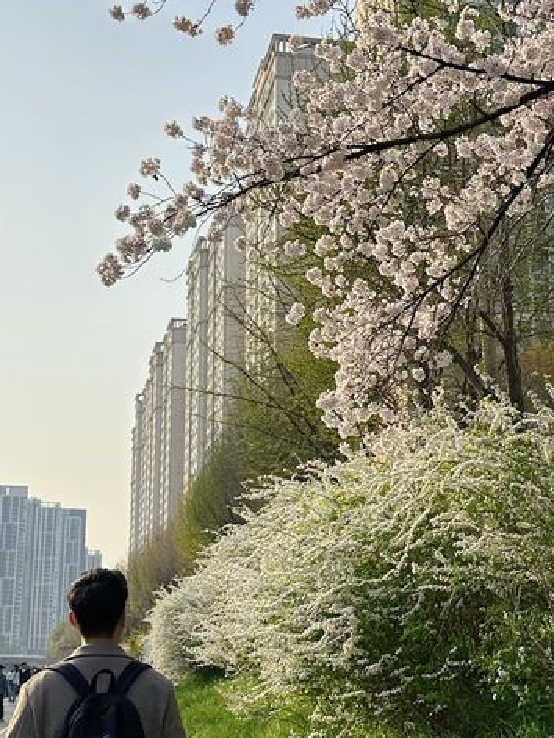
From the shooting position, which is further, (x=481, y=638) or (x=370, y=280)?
(x=370, y=280)

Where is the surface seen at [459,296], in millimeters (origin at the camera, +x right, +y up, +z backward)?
(1260, 503, -7821)

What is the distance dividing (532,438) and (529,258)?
9114mm

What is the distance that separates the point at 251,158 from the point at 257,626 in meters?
3.28

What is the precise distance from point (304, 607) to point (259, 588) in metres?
1.19

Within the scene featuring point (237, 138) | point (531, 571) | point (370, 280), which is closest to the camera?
point (531, 571)

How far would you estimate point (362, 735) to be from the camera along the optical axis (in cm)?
715

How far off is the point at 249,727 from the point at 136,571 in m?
65.4

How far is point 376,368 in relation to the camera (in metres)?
8.27

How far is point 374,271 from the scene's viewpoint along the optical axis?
14.9 meters

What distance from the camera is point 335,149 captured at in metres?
7.13

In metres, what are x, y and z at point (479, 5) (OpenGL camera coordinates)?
(2.59, 4.66, -14.48)

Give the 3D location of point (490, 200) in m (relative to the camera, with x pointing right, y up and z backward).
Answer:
(1.45, 1.14, -7.67)

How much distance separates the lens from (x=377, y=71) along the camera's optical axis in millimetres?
7973

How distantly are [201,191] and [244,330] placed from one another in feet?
36.5

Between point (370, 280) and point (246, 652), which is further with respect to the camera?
point (370, 280)

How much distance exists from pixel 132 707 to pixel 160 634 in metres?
17.6

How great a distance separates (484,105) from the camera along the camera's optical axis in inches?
496

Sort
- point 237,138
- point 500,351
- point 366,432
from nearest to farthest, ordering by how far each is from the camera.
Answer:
point 237,138
point 366,432
point 500,351

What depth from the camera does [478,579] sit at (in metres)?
6.52

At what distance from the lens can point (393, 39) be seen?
6875 mm

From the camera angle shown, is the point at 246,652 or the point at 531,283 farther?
the point at 531,283

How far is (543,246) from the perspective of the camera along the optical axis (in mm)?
15618
